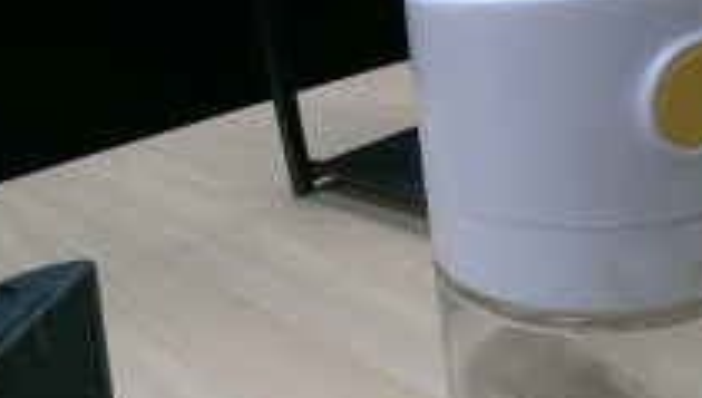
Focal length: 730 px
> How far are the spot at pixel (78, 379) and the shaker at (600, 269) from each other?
They're about 7.4 centimetres apart.
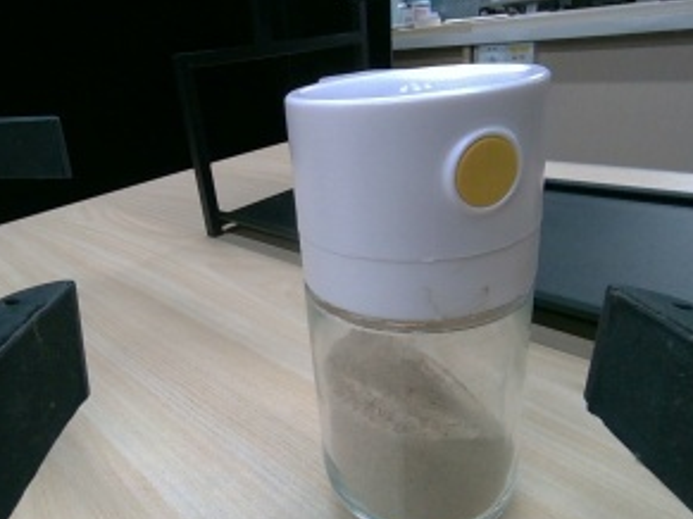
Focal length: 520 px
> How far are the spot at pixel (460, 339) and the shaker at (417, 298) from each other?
They're about 1.6 centimetres apart.
